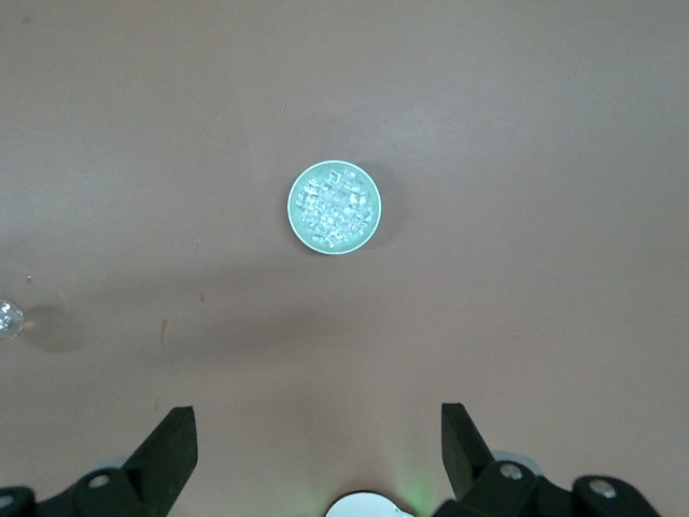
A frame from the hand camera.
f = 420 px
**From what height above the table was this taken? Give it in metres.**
0.653 meters.

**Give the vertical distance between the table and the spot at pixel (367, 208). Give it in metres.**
0.030 meters.

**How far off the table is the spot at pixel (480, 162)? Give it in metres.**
0.000 meters.

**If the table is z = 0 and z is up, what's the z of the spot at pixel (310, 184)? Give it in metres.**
0.029 meters.

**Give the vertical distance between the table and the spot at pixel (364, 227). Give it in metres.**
0.033 meters.

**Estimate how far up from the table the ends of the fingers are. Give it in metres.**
0.503 meters.

